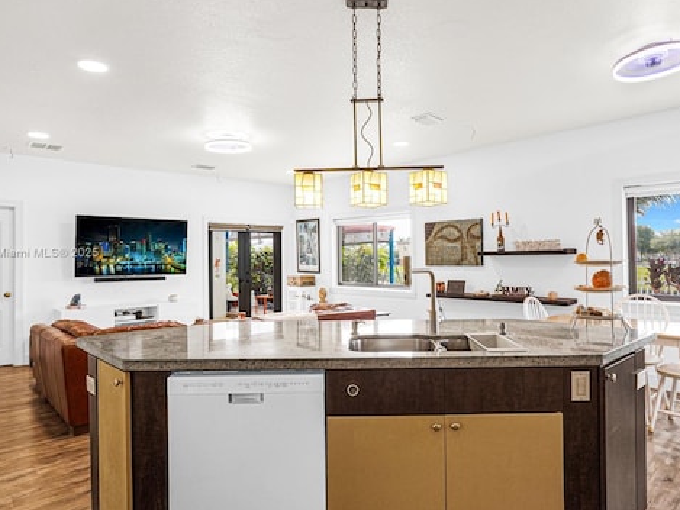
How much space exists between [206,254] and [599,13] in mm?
6545

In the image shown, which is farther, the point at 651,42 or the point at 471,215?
the point at 471,215

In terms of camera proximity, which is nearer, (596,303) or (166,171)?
(596,303)

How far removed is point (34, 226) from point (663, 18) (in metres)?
6.93

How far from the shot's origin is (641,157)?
14.5ft

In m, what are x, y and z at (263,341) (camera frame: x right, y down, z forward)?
(-0.35, 0.40, 2.27)

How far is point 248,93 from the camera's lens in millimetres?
3945

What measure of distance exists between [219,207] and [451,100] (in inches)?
197

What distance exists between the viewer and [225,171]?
24.6 ft

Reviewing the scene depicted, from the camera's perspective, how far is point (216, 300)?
837 cm

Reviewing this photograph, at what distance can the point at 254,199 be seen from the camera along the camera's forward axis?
8.46 m

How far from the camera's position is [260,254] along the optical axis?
28.9 ft

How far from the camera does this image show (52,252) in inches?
258

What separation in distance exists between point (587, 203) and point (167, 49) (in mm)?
4140

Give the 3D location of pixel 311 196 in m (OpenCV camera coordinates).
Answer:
(-0.17, -0.35, 2.87)

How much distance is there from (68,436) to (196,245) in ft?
14.2

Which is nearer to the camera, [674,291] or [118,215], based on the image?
[674,291]

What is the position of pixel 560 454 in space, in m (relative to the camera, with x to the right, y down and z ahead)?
(0.85, 0.77, 1.79)

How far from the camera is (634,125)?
4.46 meters

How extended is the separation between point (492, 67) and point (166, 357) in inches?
112

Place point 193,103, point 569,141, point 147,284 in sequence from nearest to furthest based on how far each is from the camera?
point 193,103 → point 569,141 → point 147,284

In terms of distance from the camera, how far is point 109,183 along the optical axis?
22.9 feet

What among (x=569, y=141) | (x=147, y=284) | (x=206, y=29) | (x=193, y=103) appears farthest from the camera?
(x=147, y=284)
